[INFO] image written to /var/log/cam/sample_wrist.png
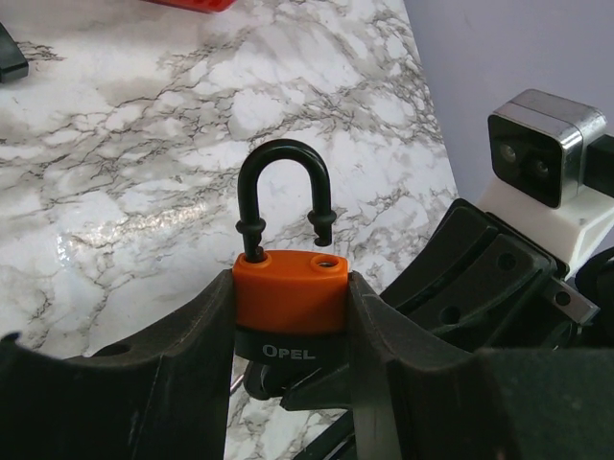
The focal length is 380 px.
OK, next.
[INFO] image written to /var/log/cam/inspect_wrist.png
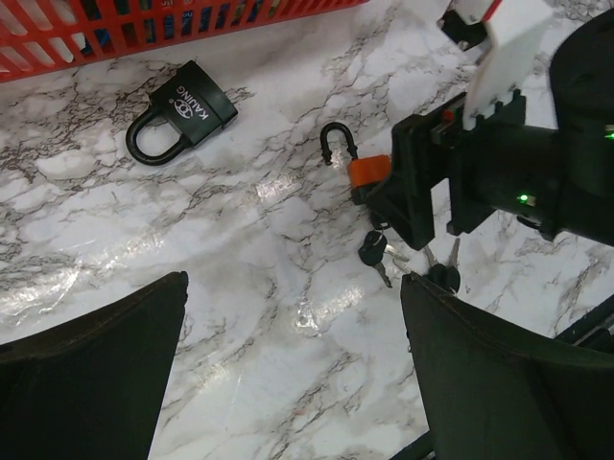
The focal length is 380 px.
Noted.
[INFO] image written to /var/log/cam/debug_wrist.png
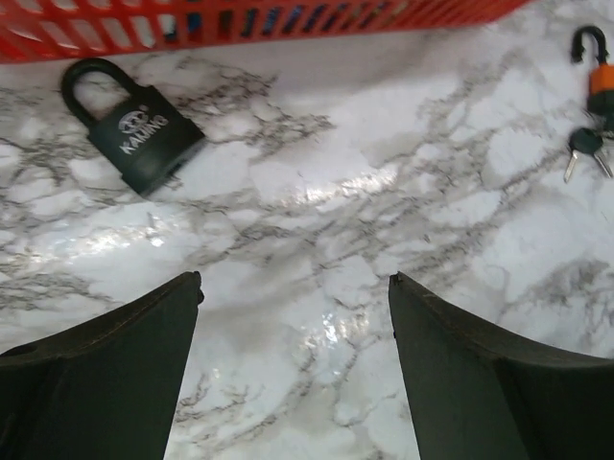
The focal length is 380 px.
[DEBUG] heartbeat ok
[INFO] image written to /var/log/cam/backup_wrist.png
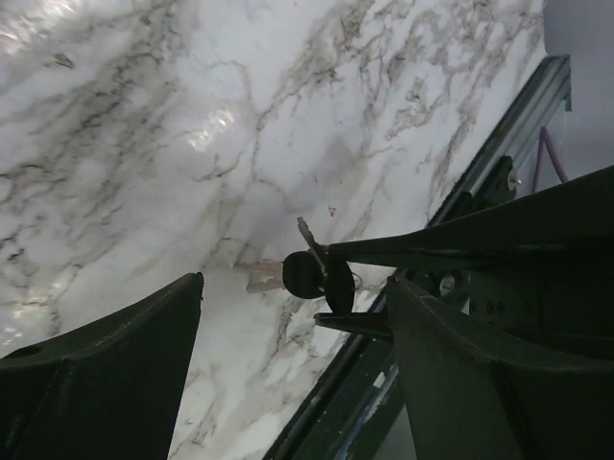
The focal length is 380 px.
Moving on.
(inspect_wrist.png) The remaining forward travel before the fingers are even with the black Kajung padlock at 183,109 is 7 in.
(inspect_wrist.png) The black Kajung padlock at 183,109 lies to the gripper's left.
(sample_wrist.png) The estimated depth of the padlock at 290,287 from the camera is 5 in.
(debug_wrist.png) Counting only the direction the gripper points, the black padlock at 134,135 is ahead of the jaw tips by 4 in.
